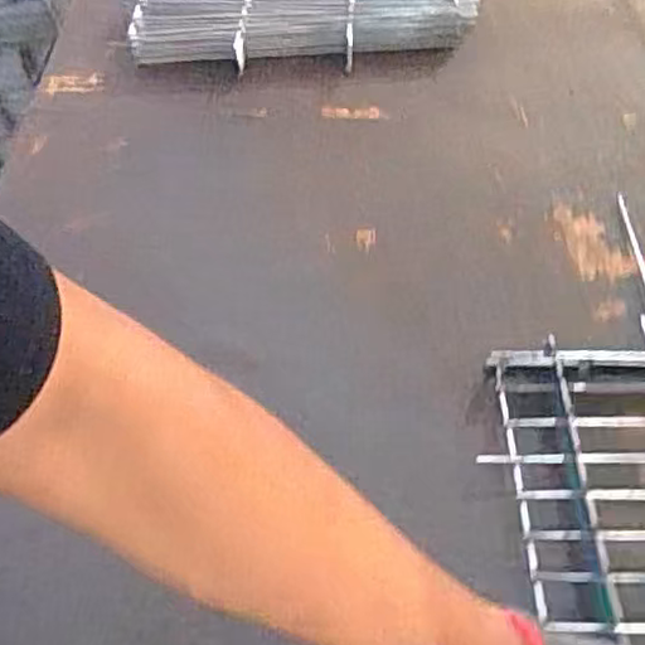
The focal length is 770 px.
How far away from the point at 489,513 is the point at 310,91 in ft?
1.47

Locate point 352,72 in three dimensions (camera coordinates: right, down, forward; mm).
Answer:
(31, -272, 797)

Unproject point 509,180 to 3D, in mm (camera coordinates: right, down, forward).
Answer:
(169, -133, 697)

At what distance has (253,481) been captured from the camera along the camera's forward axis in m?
0.34

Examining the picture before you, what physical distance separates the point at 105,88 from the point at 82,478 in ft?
1.81

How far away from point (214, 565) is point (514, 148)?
0.51 metres

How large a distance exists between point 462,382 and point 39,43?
3.851ft

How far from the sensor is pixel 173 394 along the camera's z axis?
0.32 meters

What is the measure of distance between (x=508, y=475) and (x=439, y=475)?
4.5cm

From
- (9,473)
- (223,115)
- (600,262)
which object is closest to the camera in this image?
(9,473)

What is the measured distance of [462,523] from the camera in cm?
53.6

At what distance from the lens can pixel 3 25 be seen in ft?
4.39

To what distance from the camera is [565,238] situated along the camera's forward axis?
0.67 m

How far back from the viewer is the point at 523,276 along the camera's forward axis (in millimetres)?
640

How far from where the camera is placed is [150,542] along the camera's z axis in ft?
1.12

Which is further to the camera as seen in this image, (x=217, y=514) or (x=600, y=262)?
(x=600, y=262)

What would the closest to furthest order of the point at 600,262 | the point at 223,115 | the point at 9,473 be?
the point at 9,473 < the point at 600,262 < the point at 223,115

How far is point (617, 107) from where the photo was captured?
75.3 cm

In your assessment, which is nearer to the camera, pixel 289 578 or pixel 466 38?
pixel 289 578

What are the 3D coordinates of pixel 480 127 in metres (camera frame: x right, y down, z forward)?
(0.152, -0.192, 0.731)

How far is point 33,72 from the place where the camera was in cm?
142.8

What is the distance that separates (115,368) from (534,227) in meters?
0.46

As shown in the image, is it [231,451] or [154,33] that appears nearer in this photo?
[231,451]
